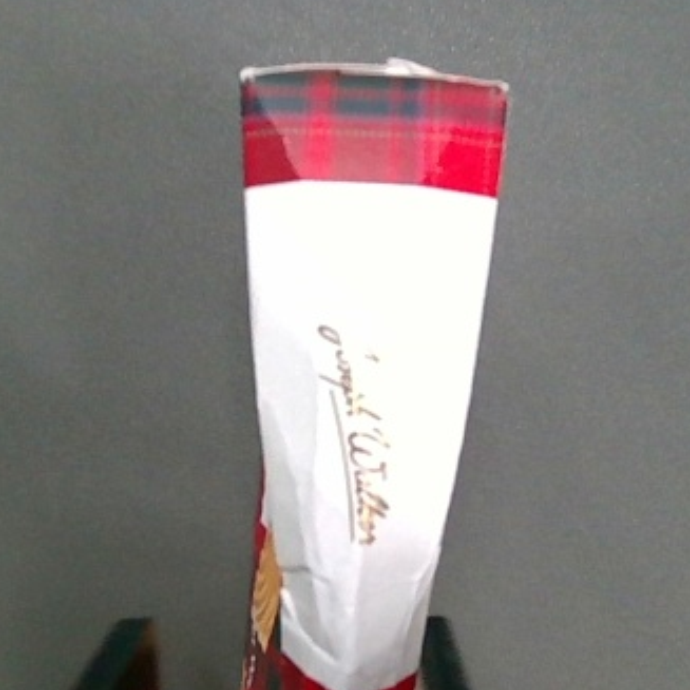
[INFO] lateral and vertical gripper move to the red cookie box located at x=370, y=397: right 1.7 centimeters / up 5.9 centimeters
